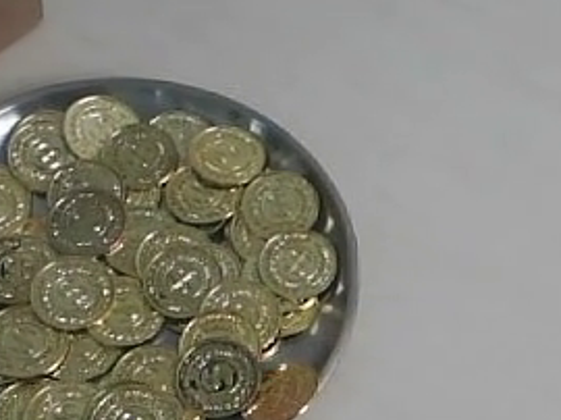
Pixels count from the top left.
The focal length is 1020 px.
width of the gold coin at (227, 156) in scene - 3.4 cm
